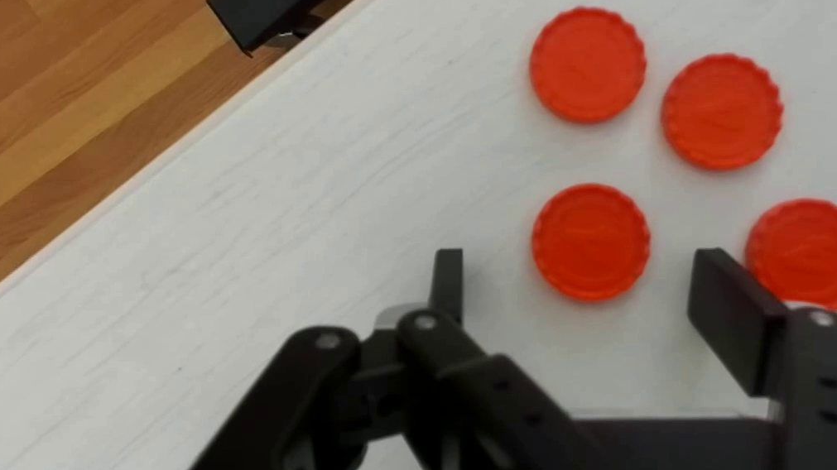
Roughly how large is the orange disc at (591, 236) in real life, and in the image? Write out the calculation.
Actual span ≈ 3.2 cm
Edges: (591, 184), (591, 301)
Span in the image = 301 − 184 = 117 px
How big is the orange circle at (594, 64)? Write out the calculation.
Actual span ≈ 3.1 cm
Edges: (530, 64), (646, 64)
Span in the image = 646 − 530 = 116 px
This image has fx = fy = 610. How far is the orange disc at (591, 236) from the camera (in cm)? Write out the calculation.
Depth = focal length × actual span / span in the image = 610 × 3.2 / 117 = 16.7 cm
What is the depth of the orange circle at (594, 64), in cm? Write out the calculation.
Depth = focal length × actual span / span in the image = 610 × 3.1 / 116 = 16.3 cm
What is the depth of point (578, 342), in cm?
16.6
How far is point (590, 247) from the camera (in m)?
0.164
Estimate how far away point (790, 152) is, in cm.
16.7
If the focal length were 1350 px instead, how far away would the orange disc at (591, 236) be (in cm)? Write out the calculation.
Depth = focal length × actual span / span in the image = 1350 × 3.2 / 117 = 36.9 cm
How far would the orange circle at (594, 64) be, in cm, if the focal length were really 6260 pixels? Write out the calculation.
Depth = focal length × actual span / span in the image = 6260 × 3.1 / 116 = 167.3 cm
